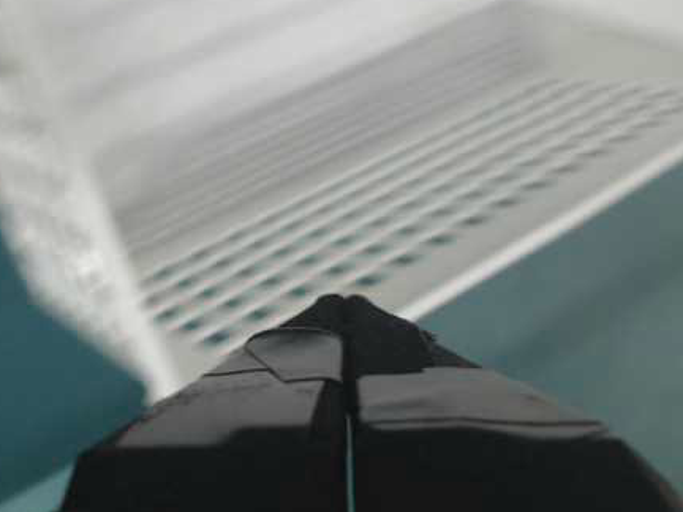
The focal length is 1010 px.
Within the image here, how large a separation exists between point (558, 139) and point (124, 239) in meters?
0.17

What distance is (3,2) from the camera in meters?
0.23

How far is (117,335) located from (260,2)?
0.542 ft

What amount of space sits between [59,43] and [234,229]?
0.296 ft

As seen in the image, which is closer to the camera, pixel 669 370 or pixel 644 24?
pixel 644 24

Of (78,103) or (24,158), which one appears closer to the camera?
(24,158)

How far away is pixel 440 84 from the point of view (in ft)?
1.47

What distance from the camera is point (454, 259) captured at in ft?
1.02

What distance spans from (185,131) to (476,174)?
110mm

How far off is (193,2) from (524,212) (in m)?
0.15

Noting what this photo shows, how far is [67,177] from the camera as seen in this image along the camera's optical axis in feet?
0.80

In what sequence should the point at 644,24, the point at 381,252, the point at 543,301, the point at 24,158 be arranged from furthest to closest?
the point at 543,301, the point at 644,24, the point at 381,252, the point at 24,158

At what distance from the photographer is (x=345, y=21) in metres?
0.42

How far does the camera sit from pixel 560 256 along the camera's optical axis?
0.50m

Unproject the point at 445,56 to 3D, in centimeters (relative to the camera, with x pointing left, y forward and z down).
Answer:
(-4.6, 44.8, -8.9)

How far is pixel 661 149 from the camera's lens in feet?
1.13

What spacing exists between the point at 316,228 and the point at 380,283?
5.9 cm

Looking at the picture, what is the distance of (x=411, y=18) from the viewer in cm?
43.6

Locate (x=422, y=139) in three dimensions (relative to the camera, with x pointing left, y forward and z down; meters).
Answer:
(-0.034, 0.421, -0.049)

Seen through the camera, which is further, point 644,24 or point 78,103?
point 644,24

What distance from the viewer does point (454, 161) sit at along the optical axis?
390 millimetres

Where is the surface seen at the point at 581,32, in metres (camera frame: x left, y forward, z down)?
(-0.109, 0.457, -0.102)

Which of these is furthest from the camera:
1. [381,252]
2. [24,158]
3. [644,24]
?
[644,24]
